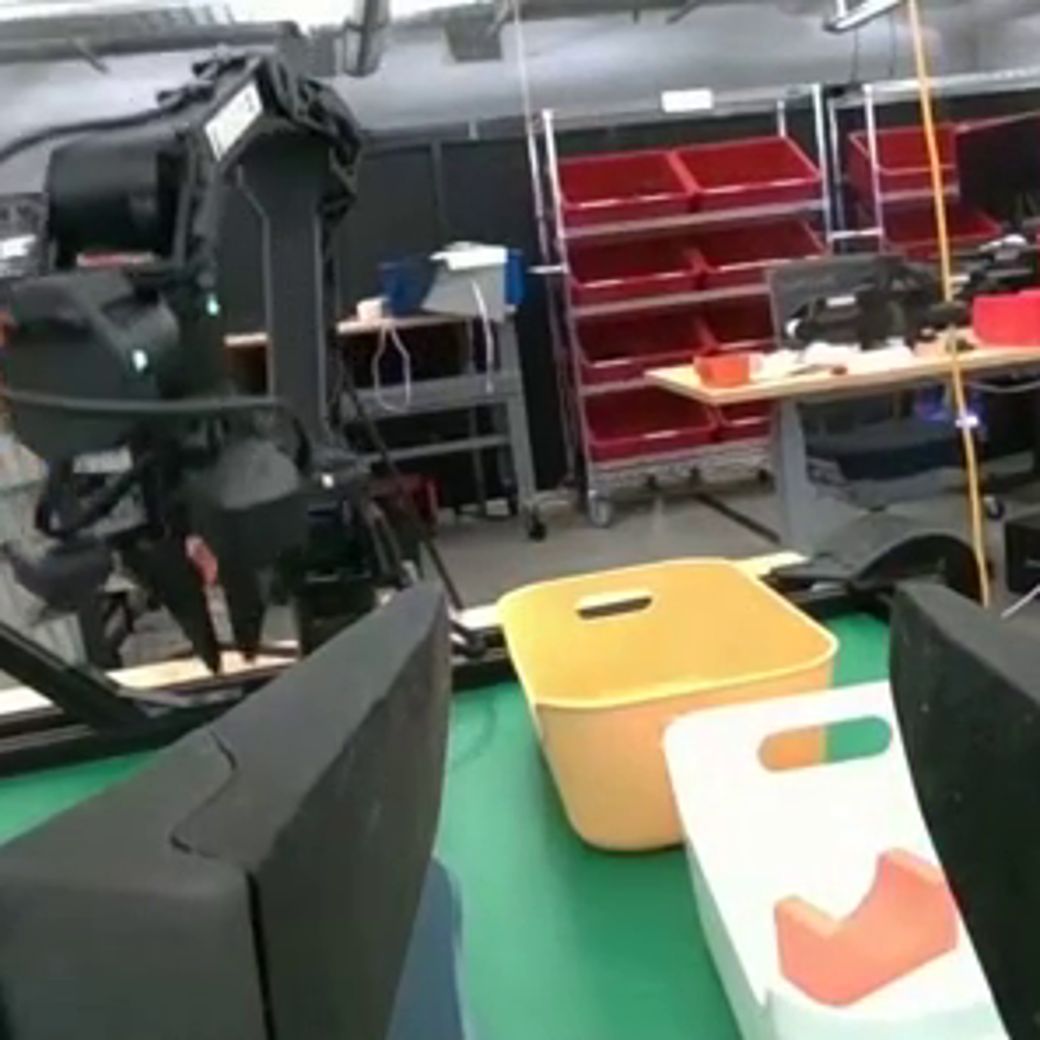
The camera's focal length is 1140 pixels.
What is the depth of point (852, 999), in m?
0.382
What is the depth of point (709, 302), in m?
3.632
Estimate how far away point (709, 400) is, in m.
2.621
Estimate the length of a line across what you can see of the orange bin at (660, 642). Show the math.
Real size ≈ 14.1 cm
Edges: (541, 736), (833, 639)
Size in pixels = sqrt((833 - 541)^2 + (736 - 639)^2) = 308 px
